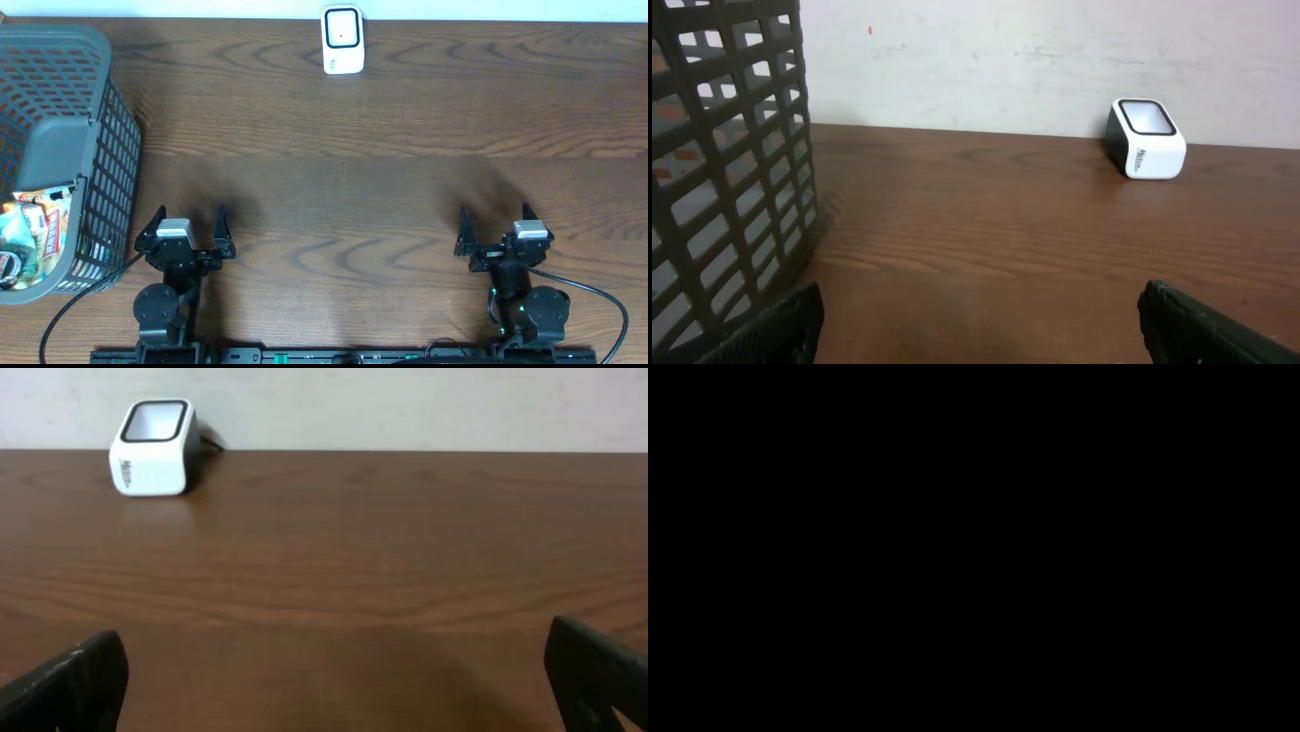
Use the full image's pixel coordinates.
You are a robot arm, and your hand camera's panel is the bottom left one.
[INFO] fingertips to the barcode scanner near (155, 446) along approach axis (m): 0.395
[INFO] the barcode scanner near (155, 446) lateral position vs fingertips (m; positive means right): -0.202
